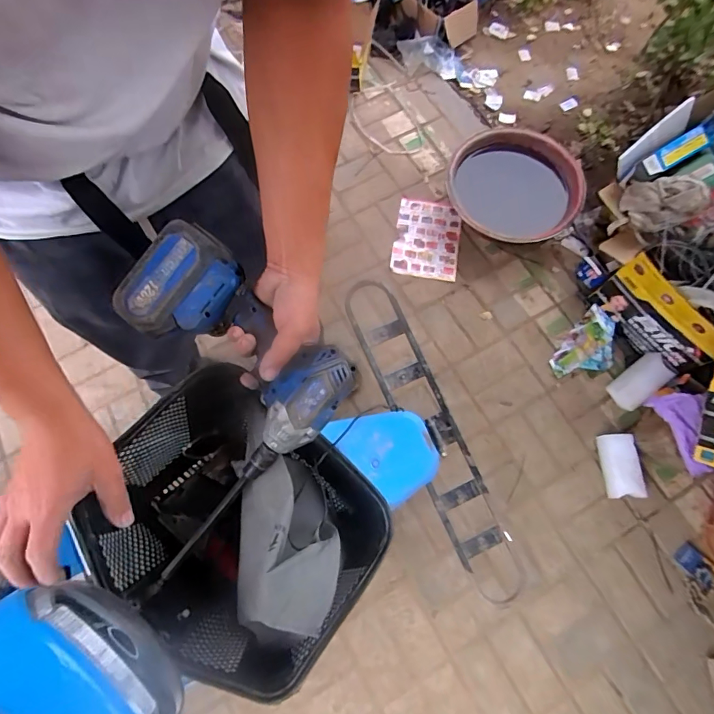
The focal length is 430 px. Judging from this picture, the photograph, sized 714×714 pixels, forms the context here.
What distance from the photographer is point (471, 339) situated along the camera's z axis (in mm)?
1231

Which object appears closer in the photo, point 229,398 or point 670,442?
point 229,398

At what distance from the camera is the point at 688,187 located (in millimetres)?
1018

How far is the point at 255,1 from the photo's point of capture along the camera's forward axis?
0.326m

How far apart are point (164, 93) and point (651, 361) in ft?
4.107

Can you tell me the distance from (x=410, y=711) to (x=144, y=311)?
1.066 metres

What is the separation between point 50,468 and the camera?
34.7 cm

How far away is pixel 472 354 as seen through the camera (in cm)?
121.7

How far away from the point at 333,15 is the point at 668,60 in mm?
1664

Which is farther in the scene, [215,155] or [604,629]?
[604,629]

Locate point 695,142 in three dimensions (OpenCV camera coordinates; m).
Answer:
(0.853, -0.539, 1.074)

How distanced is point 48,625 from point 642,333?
1.320 metres

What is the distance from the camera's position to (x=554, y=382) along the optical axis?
117.6 centimetres

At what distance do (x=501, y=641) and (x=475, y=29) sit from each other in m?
1.989

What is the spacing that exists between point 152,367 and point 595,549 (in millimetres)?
1089

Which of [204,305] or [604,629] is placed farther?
[604,629]

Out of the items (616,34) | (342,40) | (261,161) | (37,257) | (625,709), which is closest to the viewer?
(342,40)

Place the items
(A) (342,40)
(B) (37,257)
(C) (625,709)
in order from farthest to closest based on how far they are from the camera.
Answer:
(C) (625,709), (B) (37,257), (A) (342,40)

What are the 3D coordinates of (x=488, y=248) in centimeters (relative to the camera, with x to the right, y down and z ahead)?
(40.4, -33.2, 130.5)

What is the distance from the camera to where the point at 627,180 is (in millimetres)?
1119

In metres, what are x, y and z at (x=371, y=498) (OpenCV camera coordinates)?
(0.016, 0.157, 0.475)

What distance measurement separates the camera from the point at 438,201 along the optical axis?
1376 mm

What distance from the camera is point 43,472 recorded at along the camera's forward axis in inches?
13.53
